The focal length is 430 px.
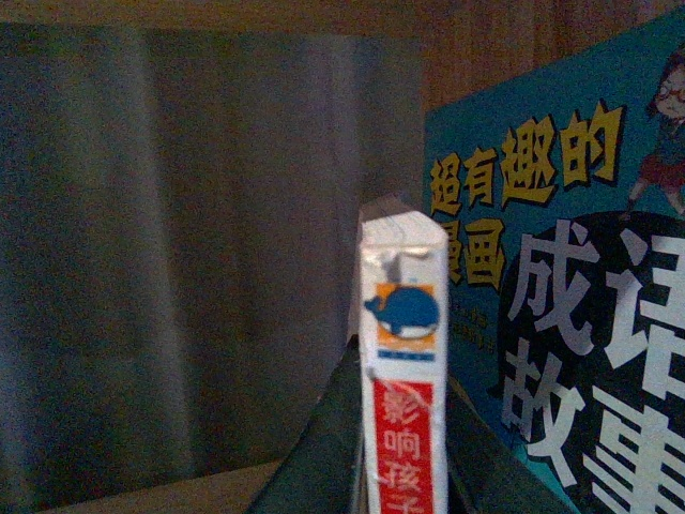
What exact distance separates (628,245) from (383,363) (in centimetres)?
8.6

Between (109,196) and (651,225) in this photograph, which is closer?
(651,225)

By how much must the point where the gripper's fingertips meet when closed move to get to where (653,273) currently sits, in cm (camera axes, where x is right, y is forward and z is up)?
(6.8, 0.3, 1.9)

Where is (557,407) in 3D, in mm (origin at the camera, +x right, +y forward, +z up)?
(70, 139, -47)

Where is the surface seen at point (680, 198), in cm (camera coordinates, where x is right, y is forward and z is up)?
(7.8, 9.7, 1.5)

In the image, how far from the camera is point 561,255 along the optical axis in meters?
0.135

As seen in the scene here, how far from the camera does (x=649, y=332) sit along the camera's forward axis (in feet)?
0.348

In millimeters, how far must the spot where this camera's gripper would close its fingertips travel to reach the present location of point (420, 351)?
41

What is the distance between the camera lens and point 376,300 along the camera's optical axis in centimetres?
6.2

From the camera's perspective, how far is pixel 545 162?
0.141 meters

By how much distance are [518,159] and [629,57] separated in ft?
0.159

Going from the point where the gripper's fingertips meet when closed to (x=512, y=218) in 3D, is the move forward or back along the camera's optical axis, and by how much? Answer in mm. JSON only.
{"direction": "forward", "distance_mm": 58}

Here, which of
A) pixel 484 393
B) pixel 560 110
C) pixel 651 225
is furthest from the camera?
pixel 484 393

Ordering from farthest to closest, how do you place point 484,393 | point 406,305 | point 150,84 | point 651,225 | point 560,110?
1. point 150,84
2. point 484,393
3. point 560,110
4. point 651,225
5. point 406,305

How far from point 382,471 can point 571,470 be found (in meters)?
0.102

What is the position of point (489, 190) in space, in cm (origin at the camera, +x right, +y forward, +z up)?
(6.0, 17.2, 2.9)

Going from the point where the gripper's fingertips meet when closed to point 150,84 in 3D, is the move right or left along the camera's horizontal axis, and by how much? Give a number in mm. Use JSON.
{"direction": "left", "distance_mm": 194}

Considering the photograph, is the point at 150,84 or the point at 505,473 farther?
the point at 150,84

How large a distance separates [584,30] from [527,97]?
0.046 m

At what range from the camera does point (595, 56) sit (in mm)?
120

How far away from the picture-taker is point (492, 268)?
172 millimetres

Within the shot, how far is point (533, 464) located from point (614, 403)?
0.158 ft

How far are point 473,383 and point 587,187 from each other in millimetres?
101

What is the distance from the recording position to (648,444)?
0.354 feet

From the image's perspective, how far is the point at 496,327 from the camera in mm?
172

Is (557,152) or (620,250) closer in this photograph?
(620,250)

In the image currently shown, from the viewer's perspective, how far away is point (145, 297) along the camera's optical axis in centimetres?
45.3
